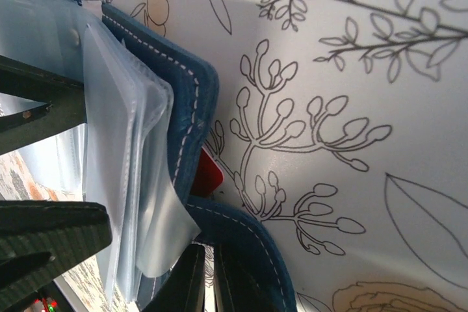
How far is the red credit card at column 209, row 175 from my fingertips (mm)? 30 millimetres
